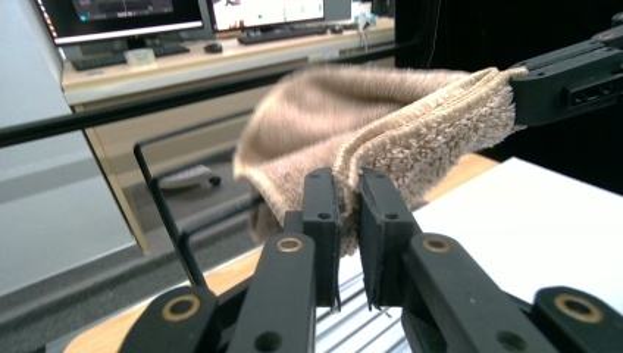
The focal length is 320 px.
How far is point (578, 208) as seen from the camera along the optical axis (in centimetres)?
50.5

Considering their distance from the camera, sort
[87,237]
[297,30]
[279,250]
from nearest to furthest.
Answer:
[279,250], [87,237], [297,30]

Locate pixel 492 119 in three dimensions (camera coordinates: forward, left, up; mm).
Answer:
(145, -82, 26)

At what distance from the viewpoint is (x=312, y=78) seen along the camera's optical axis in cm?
17.0

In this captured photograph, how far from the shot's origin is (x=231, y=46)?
144.3 centimetres

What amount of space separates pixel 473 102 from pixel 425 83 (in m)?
0.028

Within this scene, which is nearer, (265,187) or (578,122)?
(265,187)

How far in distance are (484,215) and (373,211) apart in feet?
1.649

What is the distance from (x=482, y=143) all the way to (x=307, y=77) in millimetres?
94

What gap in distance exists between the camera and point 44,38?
43.57 inches

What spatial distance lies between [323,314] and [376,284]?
327 mm

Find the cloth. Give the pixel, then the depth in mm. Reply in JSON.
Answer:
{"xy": [410, 138], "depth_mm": 125}

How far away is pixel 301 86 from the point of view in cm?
16.9

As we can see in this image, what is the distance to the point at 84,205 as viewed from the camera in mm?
1165

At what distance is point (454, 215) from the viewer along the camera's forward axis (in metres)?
0.515

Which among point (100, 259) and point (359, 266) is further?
point (100, 259)

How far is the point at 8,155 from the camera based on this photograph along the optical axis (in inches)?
39.03

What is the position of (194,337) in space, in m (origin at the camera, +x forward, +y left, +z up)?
(0.049, 0.018, -0.025)
